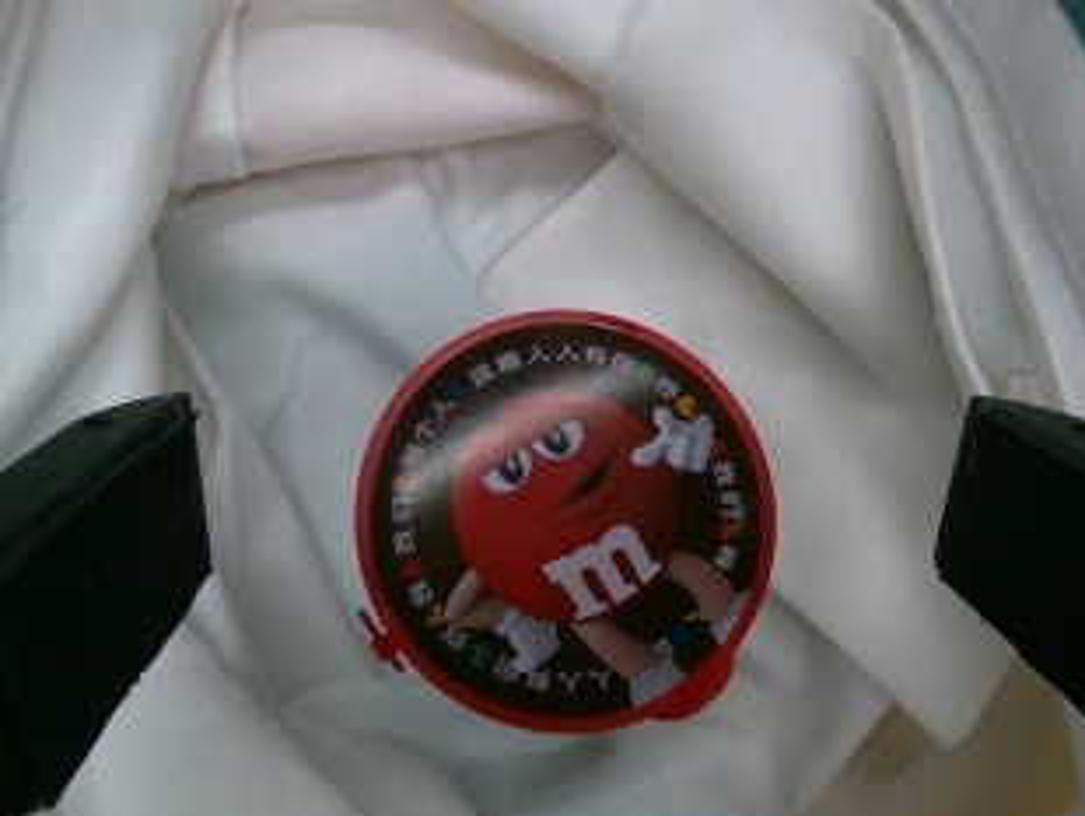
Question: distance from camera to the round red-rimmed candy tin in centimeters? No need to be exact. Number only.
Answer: 11

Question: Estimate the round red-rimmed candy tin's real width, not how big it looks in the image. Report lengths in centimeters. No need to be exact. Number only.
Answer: 6

